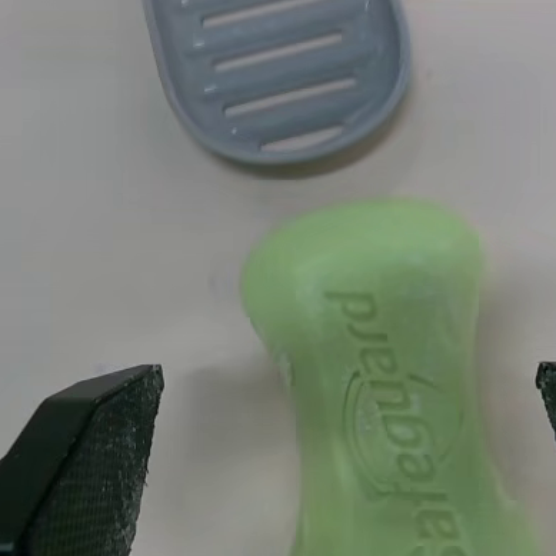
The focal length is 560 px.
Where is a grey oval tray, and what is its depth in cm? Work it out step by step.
Pixel: (275, 79)
Edges: (162, 80), (406, 80)
Apparent size = 406 − 162 = 244 px
Real size ≈ 5.4 cm
Depth = focal length × real size / apparent size = 560 × 5.4 / 244 = 12.4 cm
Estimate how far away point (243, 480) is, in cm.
11.4
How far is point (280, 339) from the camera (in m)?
0.104
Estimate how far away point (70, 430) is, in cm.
6.8
